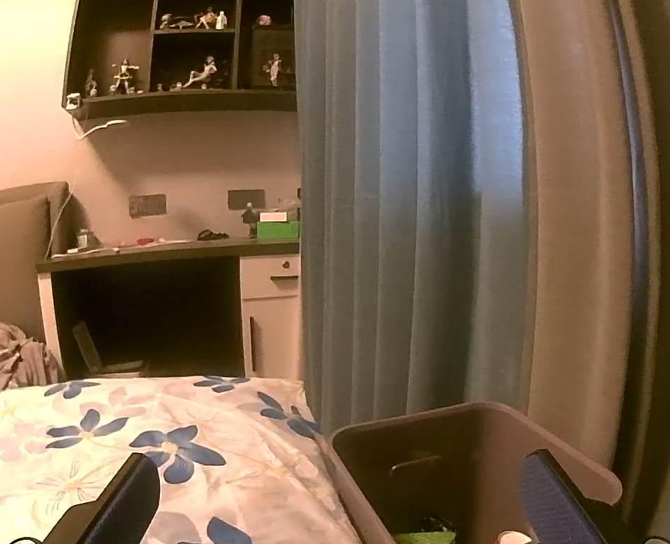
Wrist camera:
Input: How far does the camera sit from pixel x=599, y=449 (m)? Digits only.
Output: 0.380
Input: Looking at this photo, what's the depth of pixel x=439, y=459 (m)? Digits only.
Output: 0.458
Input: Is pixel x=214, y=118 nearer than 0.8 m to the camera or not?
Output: no
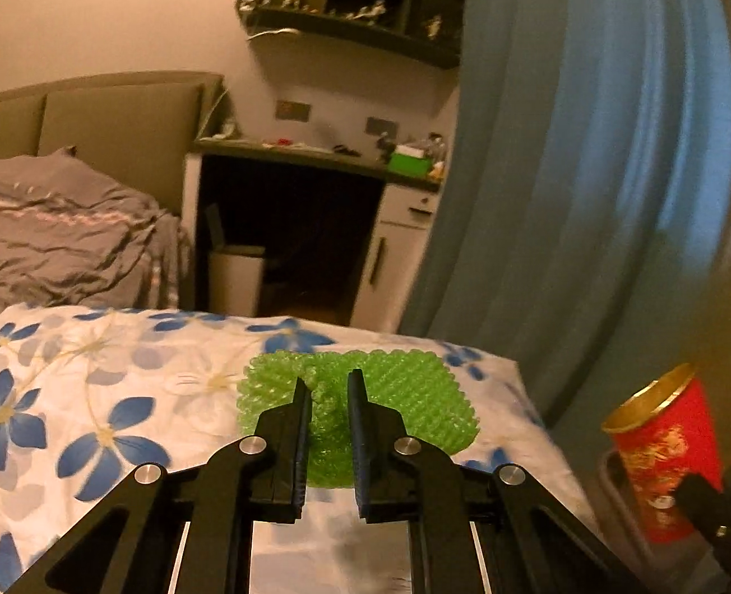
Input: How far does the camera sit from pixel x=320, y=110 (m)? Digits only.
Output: 1.476
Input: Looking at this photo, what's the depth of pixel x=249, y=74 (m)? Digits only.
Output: 1.288
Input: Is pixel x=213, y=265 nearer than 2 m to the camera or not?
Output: yes
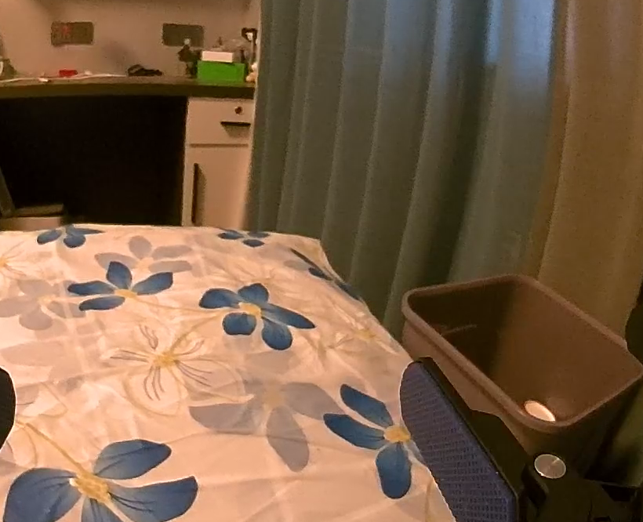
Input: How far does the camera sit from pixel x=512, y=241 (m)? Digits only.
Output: 0.736
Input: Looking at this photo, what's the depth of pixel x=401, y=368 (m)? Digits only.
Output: 0.409
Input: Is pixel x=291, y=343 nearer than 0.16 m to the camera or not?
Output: no
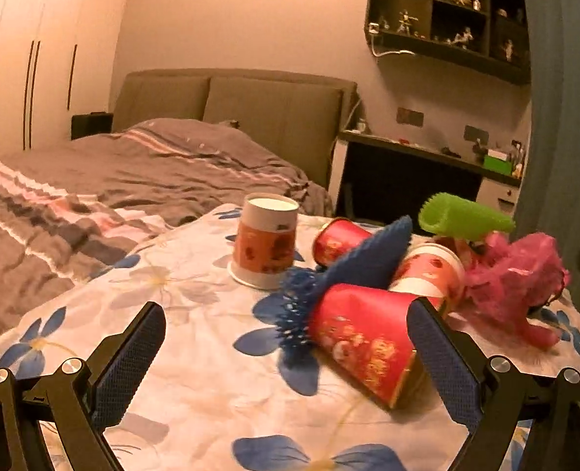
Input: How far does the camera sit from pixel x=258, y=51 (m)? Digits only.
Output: 1.718
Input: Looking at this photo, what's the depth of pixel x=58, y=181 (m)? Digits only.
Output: 0.864
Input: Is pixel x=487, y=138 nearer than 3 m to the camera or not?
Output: yes
